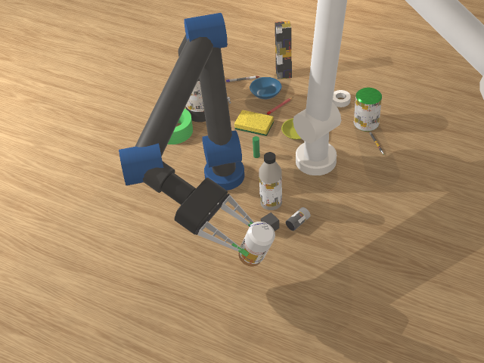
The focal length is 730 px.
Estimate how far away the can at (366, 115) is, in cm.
212.2
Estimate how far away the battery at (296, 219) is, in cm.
193.7
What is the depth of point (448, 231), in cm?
185.7
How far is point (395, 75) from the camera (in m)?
2.307
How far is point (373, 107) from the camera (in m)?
2.063
